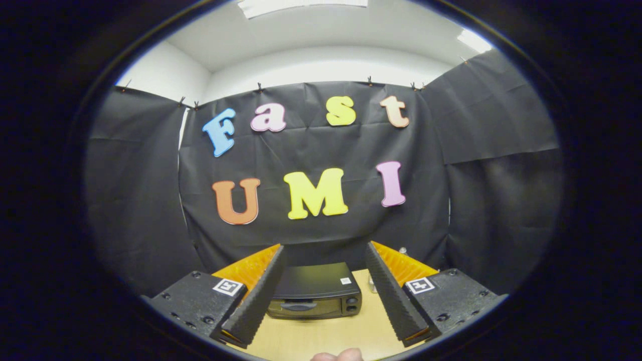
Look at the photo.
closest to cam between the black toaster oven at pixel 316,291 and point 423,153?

the black toaster oven at pixel 316,291

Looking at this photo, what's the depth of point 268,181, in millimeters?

909 mm

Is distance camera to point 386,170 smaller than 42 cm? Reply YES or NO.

NO

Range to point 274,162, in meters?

0.926 m

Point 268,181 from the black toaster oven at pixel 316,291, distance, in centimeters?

72.2 cm

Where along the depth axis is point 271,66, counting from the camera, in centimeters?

97.3 cm

